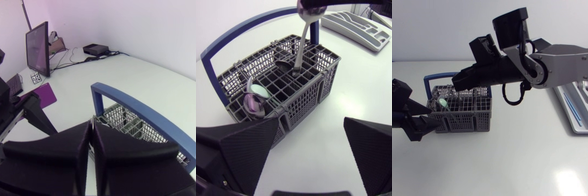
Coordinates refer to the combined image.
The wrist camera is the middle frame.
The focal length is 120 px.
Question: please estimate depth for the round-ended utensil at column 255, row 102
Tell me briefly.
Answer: Its depth is about 5.9 inches.

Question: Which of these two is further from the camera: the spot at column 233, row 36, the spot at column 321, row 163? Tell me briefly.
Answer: The spot at column 321, row 163 is deeper.

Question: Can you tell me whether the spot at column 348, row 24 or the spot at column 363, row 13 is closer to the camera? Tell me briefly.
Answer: The spot at column 348, row 24 is in front.

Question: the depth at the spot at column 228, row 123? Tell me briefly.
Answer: I'd say 11.3 inches.

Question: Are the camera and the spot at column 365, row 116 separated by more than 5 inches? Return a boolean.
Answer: True

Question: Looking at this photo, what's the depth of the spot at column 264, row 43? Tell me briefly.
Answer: Its depth is about 19.3 inches.

